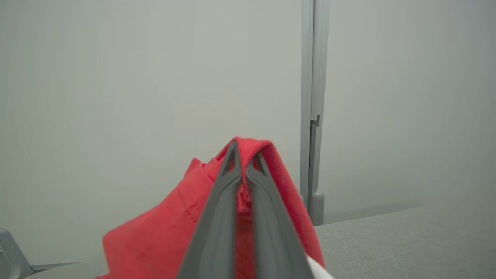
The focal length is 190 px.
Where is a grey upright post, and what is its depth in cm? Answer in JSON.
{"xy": [312, 97], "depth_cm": 53.7}
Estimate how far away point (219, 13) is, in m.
0.443
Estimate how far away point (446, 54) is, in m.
0.529
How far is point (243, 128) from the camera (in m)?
0.536
